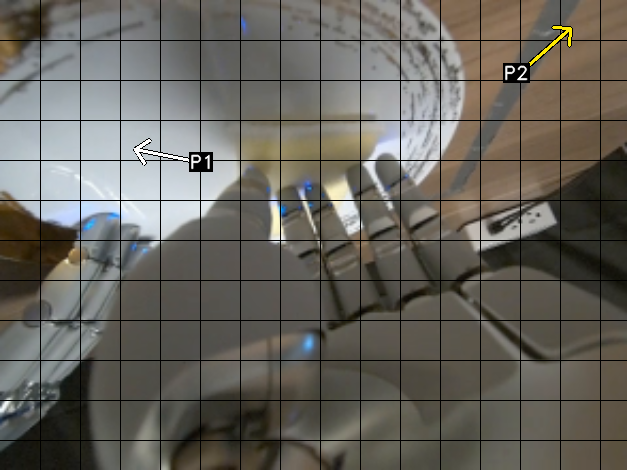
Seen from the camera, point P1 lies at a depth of 131 mm.
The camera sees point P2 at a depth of 141 mm.
